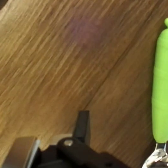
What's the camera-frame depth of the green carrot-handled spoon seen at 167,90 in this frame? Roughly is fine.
16 cm
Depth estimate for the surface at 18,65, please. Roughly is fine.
17 cm
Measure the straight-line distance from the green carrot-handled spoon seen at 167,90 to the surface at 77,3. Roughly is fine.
9 cm
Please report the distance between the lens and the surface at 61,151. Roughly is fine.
11 cm
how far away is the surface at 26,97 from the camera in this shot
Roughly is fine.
17 cm
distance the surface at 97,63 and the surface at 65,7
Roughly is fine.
4 cm
